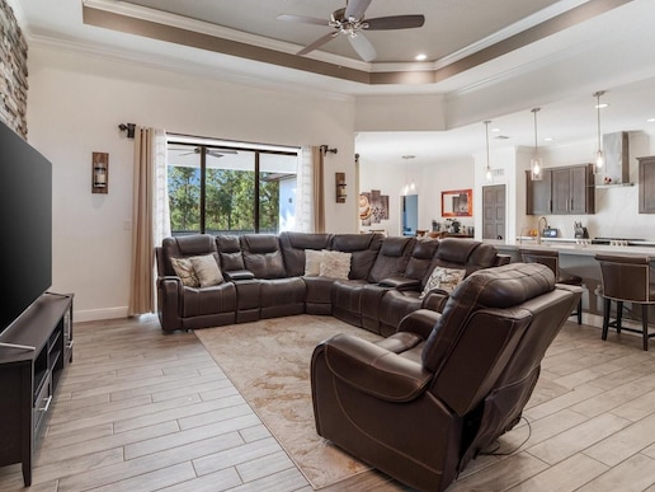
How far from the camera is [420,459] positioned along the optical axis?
69.0 inches

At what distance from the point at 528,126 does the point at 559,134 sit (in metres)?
1.06

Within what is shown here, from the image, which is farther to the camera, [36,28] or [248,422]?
[36,28]

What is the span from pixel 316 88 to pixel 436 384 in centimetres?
525

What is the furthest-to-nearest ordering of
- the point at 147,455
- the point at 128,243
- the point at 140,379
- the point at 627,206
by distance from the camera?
the point at 627,206 > the point at 128,243 > the point at 140,379 > the point at 147,455

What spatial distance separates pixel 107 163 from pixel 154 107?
92cm

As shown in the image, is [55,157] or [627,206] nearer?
[55,157]

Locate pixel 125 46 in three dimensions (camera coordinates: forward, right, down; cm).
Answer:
(453, -236, -232)

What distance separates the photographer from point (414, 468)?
178 cm

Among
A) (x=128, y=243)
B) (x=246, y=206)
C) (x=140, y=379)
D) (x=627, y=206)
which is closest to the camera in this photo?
(x=140, y=379)

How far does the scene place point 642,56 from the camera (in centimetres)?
417

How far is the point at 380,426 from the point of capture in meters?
1.89

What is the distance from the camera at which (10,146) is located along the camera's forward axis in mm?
2030

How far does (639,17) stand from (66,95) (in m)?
5.95

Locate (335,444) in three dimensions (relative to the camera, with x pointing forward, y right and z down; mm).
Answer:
(2176, 41, 1057)

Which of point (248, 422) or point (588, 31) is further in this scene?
point (588, 31)

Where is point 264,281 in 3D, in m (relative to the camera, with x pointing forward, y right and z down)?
(4.80, -0.76, 0.42)

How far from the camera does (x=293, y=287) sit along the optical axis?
4920mm

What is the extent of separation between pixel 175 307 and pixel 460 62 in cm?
475

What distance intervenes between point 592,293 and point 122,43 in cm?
616

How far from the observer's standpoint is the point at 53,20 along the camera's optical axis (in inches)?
153

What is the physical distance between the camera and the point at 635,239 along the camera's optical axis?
7241 mm

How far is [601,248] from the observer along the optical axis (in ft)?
15.5
